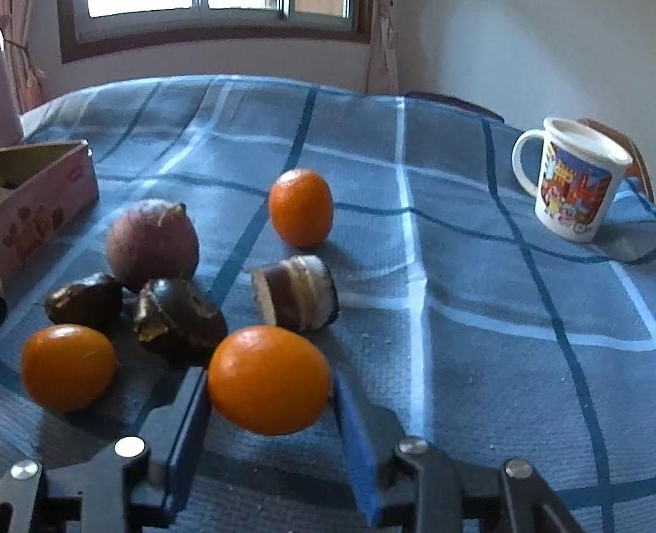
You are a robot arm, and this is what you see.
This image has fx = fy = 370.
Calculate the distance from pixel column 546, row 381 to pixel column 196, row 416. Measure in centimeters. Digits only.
17.0
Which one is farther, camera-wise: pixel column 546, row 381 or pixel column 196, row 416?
pixel column 546, row 381
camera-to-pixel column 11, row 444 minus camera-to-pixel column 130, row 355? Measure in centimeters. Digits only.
-5.1
